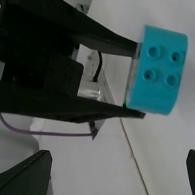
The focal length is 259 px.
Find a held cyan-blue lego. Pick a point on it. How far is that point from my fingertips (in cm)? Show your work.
Where the fingertips would meet: at (119, 155), depth ≈ 14.9 cm
Held cyan-blue lego: at (158, 69), depth ≈ 17.8 cm
Forward = object depth - fingertip depth = 17.8 - 14.9 = 2.9 cm
Right of the fingertips ≈ 2.6 cm
Down from the fingertips ≈ -5.5 cm
Distance = sqrt(forward^2 + right^2 + down^2) = sqrt(2.9^2 + 2.6^2 + (-5.5)^2) = 6.7 cm
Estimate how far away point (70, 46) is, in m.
0.248
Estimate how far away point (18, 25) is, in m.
0.191
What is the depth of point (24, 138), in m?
1.337
